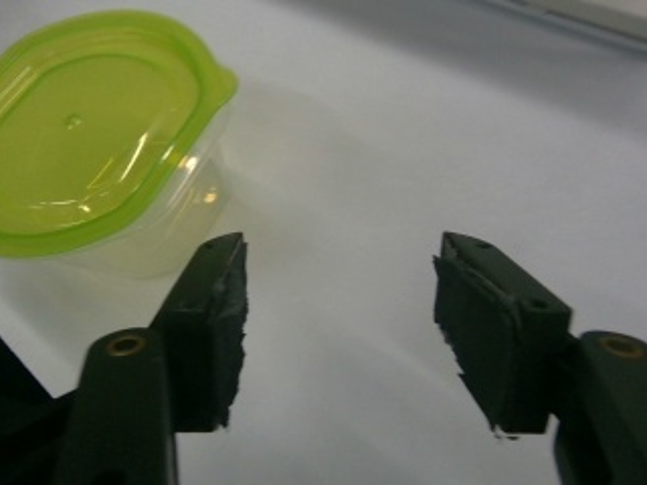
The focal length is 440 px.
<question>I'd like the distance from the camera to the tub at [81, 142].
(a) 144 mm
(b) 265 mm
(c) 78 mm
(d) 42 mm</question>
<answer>a</answer>
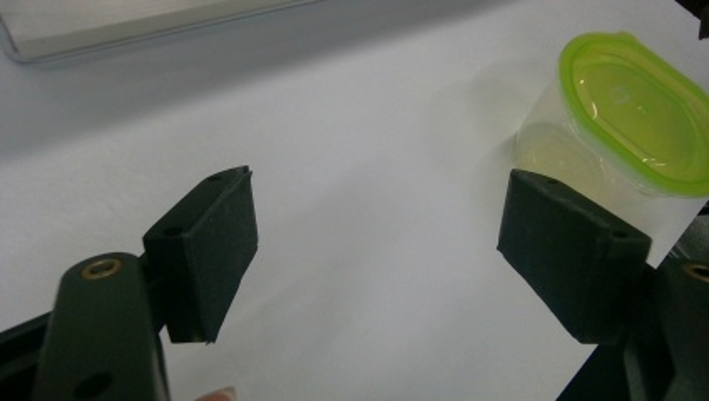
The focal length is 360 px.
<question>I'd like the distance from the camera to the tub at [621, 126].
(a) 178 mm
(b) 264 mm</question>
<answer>a</answer>
